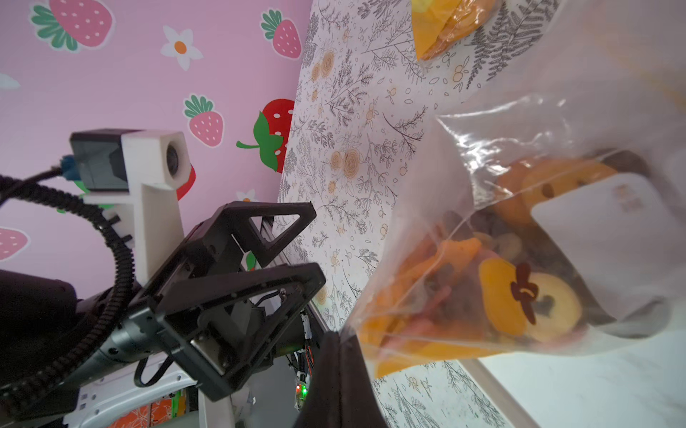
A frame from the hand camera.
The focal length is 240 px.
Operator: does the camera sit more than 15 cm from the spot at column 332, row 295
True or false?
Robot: True.
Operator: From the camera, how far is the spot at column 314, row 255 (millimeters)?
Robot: Approx. 420 mm.
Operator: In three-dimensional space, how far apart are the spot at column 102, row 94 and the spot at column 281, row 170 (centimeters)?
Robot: Approx. 34.6 cm.
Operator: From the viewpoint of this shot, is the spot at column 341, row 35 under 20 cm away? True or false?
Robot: False.
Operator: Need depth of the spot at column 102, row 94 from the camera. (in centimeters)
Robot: Approx. 41.0 cm.
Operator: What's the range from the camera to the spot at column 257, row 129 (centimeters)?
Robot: Approx. 55.8 cm.
